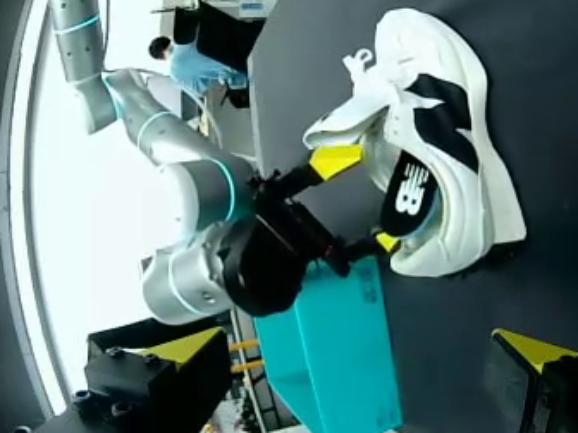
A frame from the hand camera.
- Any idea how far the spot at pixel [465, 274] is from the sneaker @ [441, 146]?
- 15.9 cm
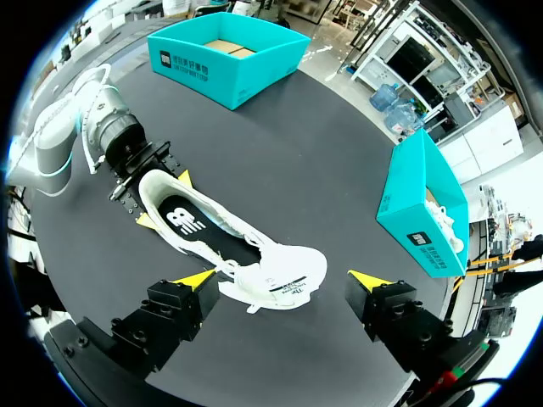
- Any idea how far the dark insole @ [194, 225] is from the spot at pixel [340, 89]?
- 229.1 cm
